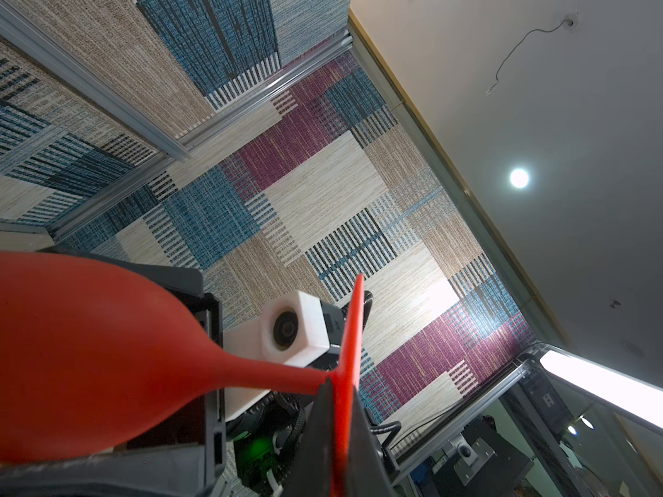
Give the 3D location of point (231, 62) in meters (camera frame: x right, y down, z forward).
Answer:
(-0.230, -0.401, 0.634)

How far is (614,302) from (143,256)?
8.688 feet

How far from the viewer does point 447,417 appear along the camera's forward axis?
2.594ft

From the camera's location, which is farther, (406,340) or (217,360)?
(406,340)

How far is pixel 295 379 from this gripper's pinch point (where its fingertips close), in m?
0.017

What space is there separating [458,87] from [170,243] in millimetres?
2081

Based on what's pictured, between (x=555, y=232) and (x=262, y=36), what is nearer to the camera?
(x=262, y=36)

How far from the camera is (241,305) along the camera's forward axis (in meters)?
0.784

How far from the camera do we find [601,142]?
4.451 ft

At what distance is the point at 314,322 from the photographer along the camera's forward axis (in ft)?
0.509

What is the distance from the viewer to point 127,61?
0.500 metres

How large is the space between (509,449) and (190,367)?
86.5cm

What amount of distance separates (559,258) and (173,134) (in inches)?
98.31

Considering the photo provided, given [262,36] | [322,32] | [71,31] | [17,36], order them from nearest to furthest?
[17,36]
[71,31]
[262,36]
[322,32]

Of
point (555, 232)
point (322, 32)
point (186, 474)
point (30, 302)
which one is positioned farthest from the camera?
point (555, 232)

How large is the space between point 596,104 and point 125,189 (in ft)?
6.463

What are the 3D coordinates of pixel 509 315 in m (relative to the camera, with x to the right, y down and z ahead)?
(0.522, 0.182, 0.807)

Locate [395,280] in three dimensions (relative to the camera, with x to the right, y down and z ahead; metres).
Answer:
(0.182, 0.083, 0.790)

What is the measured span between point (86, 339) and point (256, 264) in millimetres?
710

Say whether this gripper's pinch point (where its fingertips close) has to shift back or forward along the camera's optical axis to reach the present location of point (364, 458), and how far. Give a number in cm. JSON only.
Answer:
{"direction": "back", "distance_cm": 3.2}

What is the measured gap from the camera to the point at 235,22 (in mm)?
550

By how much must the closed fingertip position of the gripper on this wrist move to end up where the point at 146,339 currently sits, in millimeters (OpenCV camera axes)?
(-65, -19, 3)

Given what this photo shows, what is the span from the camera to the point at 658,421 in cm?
48.1

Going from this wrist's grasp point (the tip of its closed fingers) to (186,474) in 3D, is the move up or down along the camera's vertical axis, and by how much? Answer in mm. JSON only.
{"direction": "down", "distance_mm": 47}

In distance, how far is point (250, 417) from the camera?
0.826 ft

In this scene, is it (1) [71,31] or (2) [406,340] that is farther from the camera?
(2) [406,340]

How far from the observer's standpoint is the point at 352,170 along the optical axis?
793 mm
